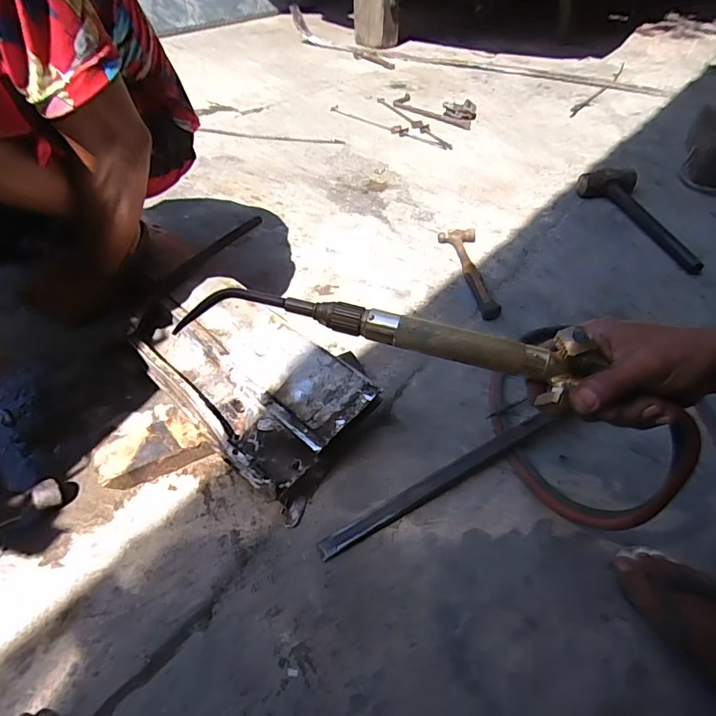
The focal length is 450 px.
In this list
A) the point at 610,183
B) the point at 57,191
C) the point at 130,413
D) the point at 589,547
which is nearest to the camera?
the point at 589,547

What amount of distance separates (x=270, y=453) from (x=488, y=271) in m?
0.654

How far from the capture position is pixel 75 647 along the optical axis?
0.523 meters

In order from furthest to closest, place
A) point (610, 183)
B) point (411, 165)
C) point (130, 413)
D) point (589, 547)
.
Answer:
point (411, 165), point (610, 183), point (130, 413), point (589, 547)

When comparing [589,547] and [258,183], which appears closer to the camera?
[589,547]

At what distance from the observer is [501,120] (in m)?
1.763

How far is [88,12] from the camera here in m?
0.512

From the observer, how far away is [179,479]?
0.667 m

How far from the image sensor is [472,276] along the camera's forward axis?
96.9 cm

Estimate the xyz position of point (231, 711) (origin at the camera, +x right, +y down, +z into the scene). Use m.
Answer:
(-0.128, 0.366, 0.469)

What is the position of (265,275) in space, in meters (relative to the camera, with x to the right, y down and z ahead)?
(-0.200, -0.181, 1.033)

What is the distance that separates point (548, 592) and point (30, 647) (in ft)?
1.965

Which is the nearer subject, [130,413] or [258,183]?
[130,413]

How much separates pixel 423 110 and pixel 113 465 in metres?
1.700

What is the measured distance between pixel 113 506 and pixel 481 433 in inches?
21.15

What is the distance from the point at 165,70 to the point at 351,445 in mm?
675

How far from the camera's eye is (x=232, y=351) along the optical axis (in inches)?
28.47

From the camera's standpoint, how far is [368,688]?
0.476 m

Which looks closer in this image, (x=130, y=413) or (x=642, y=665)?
(x=642, y=665)

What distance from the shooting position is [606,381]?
312mm

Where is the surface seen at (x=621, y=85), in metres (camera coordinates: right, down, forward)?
(1.274, -1.305, 2.115)

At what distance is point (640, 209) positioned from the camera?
118.5 centimetres

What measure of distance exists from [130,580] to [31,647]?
0.356ft
